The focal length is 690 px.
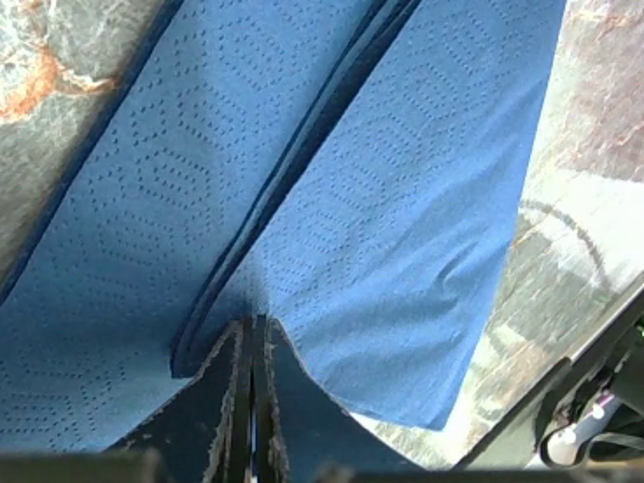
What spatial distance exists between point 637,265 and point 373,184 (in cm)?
36.5

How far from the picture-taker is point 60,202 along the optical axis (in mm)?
97

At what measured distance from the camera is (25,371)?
4.24 inches

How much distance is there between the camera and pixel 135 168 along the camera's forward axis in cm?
10.4

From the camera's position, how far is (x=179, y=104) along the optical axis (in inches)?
4.08

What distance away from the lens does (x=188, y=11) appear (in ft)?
0.317

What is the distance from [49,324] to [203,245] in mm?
31

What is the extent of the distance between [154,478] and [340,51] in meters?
0.101

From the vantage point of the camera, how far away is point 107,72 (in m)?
0.094

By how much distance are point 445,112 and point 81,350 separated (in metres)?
0.092

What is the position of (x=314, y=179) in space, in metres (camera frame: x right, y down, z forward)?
(-0.002, -0.012, 0.136)

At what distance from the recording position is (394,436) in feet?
0.884

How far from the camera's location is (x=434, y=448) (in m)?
0.327

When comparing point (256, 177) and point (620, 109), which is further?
point (620, 109)

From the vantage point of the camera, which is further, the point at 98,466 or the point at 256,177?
the point at 256,177

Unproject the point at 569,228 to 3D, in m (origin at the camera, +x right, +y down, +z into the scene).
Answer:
(0.104, -0.005, 0.299)

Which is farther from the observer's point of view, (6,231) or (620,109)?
(620,109)
